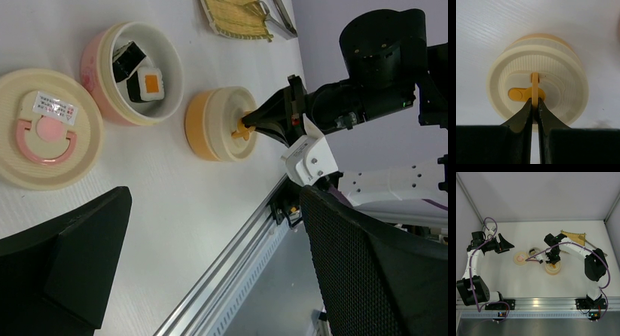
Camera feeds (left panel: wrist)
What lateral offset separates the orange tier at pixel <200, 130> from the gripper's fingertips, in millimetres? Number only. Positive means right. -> -18
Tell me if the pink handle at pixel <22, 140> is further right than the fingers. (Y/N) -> N
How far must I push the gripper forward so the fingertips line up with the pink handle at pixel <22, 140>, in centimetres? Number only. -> 9.4
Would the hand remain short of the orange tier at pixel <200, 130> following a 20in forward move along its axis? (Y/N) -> N
